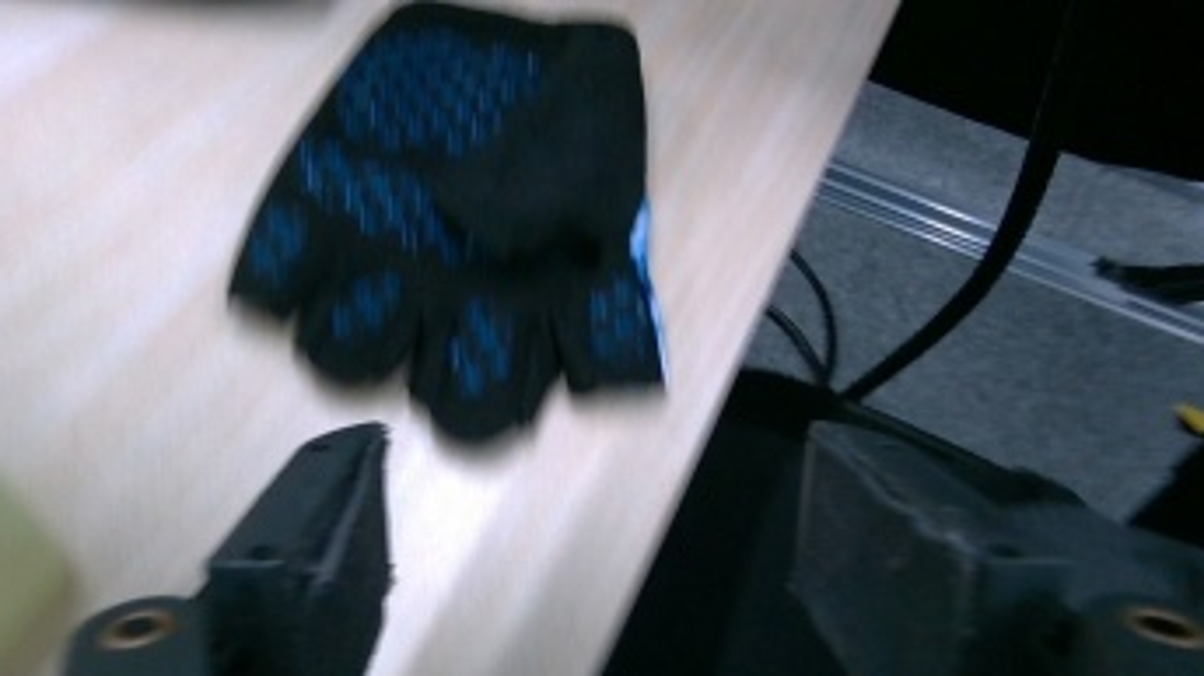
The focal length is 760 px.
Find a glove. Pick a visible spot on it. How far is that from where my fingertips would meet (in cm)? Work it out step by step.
Where the fingertips would meet: pixel (604, 463), depth ≈ 11.2 cm
Glove: pixel (446, 246), depth ≈ 16.2 cm
Forward = object depth − fingertip depth = 16.2 − 11.2 = 5.0 cm
Right of the fingertips ≈ -2.9 cm
Down from the fingertips ≈ -4.3 cm
Total distance = √(forward² + right² + down²) = √(5.0² + (-2.9)² + (-4.3)²) = 7.2 cm
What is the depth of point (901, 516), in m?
0.08
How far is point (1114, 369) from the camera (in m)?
0.97
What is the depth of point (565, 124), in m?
0.18
